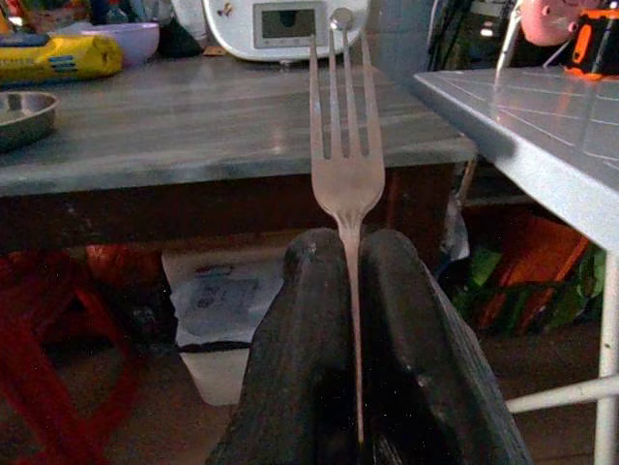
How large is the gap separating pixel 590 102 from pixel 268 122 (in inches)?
15.27

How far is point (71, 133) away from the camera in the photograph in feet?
1.396

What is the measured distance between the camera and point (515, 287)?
2.901ft

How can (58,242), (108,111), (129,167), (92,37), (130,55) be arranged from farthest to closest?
(130,55)
(92,37)
(108,111)
(58,242)
(129,167)

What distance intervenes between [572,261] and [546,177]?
2.117 feet

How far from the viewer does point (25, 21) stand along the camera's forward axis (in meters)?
0.747

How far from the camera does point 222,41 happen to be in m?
0.659

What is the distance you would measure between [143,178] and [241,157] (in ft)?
0.288

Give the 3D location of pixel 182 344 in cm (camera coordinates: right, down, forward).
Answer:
(-25.5, 23.3, 78.0)

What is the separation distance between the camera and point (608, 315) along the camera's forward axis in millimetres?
550

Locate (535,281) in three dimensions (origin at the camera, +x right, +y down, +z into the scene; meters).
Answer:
(0.512, 0.121, 0.880)

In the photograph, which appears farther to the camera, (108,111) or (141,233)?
(108,111)

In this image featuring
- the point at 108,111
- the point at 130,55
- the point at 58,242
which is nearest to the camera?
the point at 58,242

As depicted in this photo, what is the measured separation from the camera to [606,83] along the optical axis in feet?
1.772

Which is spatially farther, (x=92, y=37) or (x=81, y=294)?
(x=81, y=294)

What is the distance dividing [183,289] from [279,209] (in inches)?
22.69

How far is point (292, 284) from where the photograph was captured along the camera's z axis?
0.076 metres

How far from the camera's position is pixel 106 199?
37.8 centimetres

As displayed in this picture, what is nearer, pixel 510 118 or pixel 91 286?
pixel 510 118

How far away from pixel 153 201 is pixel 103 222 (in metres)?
0.061

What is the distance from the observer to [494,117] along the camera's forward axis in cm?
42.9

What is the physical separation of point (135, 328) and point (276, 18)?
84.8 centimetres

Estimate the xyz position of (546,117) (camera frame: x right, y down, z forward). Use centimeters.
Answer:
(25.8, -12.0, 42.2)
